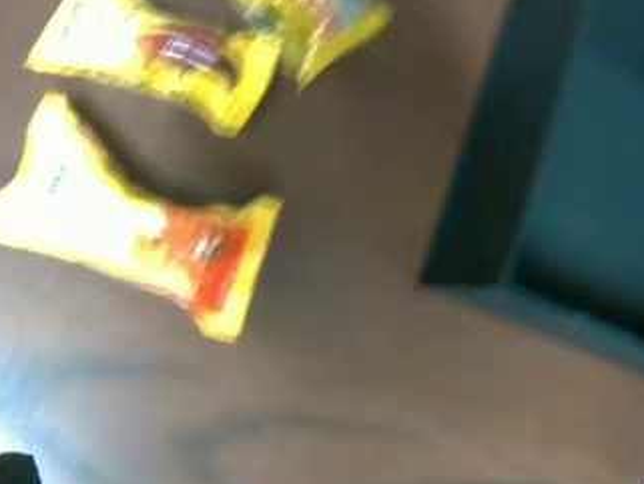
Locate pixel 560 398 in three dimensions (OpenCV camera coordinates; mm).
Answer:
(140, 91, 374)

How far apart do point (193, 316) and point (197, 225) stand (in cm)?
5.6

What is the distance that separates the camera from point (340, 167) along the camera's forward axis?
1.134 feet

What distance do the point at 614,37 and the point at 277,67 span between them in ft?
0.658

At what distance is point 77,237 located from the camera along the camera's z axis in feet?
0.933

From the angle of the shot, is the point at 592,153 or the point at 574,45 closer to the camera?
the point at 574,45

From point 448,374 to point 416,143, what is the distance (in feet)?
0.419

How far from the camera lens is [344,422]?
33.3cm

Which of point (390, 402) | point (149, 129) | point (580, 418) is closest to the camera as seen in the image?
point (149, 129)

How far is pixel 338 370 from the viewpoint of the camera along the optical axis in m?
0.335

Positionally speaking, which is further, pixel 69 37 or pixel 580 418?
pixel 580 418

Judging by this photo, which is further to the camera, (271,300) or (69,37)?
(271,300)

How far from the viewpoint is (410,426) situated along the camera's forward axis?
13.54 inches

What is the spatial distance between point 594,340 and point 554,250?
2.63 inches

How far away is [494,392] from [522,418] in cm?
2.4

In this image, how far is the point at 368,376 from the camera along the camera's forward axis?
339 mm

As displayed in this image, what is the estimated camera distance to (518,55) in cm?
34.7

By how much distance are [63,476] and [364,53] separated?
0.258 meters

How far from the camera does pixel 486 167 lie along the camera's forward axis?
0.330m

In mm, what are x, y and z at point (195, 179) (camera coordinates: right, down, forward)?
(-62, -30, 322)

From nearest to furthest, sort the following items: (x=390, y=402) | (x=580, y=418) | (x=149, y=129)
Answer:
(x=149, y=129)
(x=390, y=402)
(x=580, y=418)

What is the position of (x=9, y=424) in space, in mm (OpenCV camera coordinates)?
(-138, 81, 287)

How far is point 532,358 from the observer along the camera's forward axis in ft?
1.214
